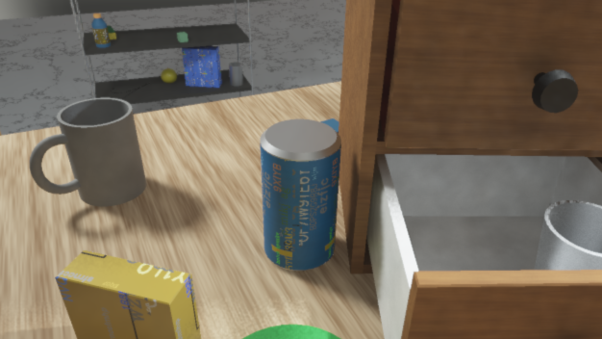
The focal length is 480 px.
the surface at (537,217) depth estimate	48 centimeters.
the can near (300,193) distance to camera	38 centimeters.
farther target (the box near (132,311), the mug near (95,152))	The mug.
est. distance the mug near (95,152) to the box near (132,311)	21 centimeters.
the surface at (61,215) camera range	50 centimeters.
measured depth of the surface at (108,149)	48 centimeters.
farther object (the surface at (114,196) | the surface at (596,41))	The surface at (114,196).
